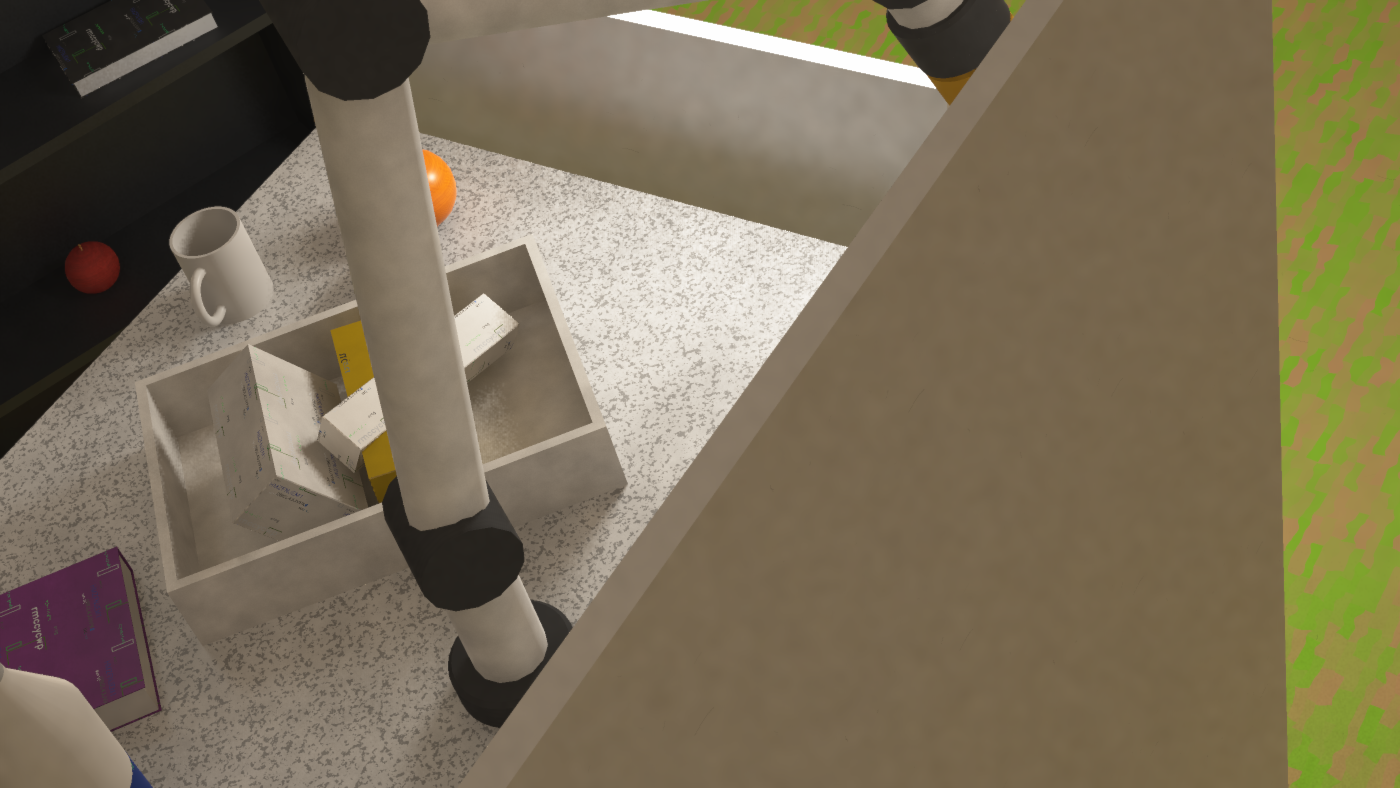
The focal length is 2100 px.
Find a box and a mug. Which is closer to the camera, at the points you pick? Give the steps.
Box: pixel (279, 447), depth ≈ 173.7 cm
Mug: pixel (221, 267), depth ≈ 197.1 cm
Compare the depths: 173.7 < 197.1
Answer: box
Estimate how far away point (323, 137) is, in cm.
126.4
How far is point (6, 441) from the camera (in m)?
2.913
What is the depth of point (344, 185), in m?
1.280
